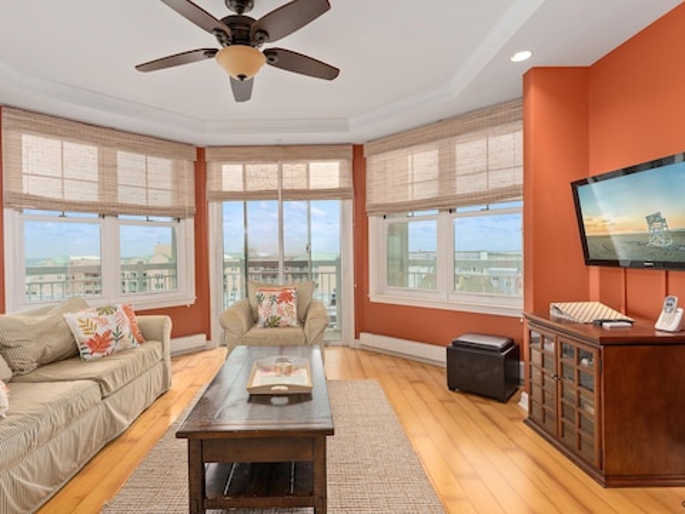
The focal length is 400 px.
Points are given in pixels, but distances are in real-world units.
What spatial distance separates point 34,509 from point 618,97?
414 centimetres

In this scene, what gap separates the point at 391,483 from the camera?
2118mm

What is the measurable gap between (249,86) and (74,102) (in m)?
2.01

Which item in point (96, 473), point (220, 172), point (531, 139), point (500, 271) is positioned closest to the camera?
point (96, 473)

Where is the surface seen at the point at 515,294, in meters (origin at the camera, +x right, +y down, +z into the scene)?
(1.59, 0.35, 3.83)

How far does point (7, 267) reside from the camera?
3.41 meters

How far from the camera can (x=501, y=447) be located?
101 inches

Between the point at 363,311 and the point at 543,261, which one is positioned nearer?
the point at 543,261

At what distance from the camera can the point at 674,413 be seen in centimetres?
218

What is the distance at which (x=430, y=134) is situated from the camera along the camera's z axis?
4.23m

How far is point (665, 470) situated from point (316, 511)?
1.83 m

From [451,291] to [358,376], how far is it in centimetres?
131

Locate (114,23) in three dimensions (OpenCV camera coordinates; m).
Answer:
(-1.46, -1.49, 2.42)

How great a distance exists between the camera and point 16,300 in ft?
11.4

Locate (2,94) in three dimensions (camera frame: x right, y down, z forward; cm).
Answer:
(-288, -137, 313)

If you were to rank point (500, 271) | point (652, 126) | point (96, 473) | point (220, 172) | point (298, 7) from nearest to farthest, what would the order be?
point (298, 7)
point (96, 473)
point (652, 126)
point (500, 271)
point (220, 172)

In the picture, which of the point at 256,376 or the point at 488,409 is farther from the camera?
the point at 488,409

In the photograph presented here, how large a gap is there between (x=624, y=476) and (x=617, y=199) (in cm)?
154

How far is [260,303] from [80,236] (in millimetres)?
2027

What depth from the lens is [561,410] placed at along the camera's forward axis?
2534mm

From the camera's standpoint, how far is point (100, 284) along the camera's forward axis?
4079mm

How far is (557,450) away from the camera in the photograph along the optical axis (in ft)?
8.29

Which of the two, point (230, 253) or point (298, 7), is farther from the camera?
point (230, 253)
